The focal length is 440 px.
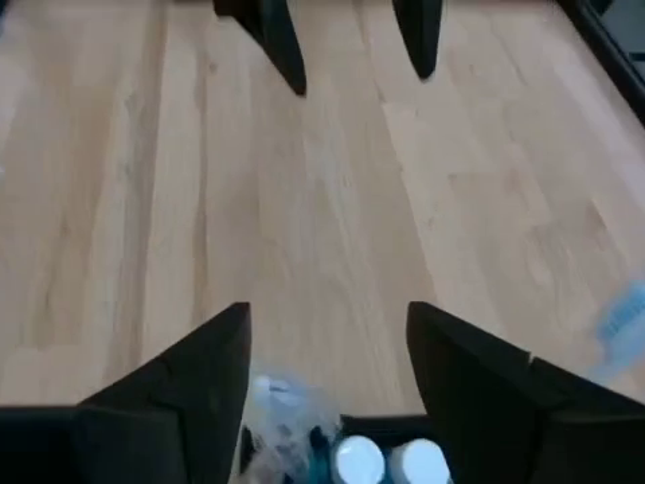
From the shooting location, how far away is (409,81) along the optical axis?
505 mm

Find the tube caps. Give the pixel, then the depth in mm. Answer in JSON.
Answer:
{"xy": [423, 463], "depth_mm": 202}

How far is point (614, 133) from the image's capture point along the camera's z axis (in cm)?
50.9

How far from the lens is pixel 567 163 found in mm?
473

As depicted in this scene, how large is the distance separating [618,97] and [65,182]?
0.620 m

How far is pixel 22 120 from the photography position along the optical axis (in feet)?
1.294

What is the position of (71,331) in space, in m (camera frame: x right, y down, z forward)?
(-0.184, 0.066, 0.303)

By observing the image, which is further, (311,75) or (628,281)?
(311,75)

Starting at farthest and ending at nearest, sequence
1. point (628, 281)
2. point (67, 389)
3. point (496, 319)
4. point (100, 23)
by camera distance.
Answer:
point (100, 23)
point (628, 281)
point (496, 319)
point (67, 389)

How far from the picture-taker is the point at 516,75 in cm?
53.9

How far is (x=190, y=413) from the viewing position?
0.195ft

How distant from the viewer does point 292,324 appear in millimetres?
334

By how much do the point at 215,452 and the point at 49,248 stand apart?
0.331 meters

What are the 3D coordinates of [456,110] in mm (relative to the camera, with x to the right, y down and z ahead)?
(146, -144, 490)

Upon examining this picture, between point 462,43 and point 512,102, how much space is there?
0.359 feet

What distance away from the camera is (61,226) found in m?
0.344

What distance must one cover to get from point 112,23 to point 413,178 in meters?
0.388

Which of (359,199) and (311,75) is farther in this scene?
(311,75)
